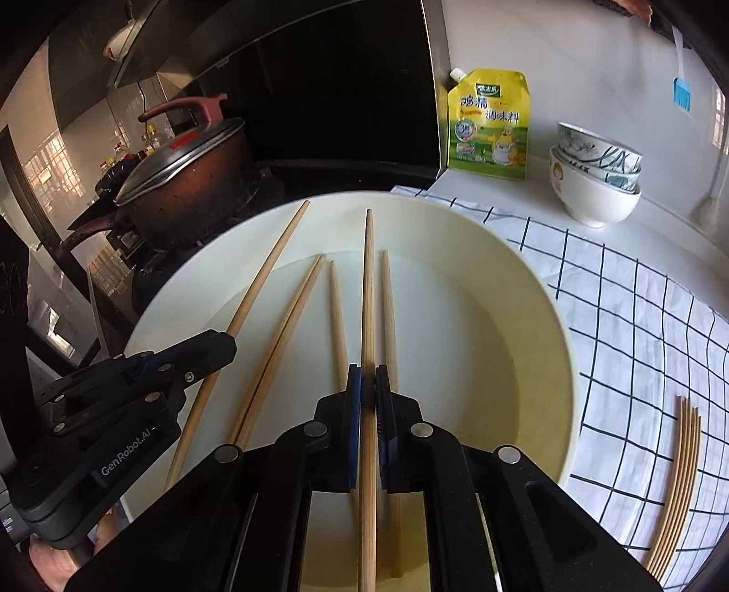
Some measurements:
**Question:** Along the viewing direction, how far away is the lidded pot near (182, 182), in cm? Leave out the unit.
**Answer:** 21.4

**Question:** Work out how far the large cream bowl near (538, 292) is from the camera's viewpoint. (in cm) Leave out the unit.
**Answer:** 13.1

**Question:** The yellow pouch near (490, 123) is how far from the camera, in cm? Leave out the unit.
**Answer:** 31.4

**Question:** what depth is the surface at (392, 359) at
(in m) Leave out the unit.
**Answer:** 0.177

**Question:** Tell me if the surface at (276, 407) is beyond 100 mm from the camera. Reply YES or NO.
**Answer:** YES

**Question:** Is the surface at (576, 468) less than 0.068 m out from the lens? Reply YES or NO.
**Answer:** NO

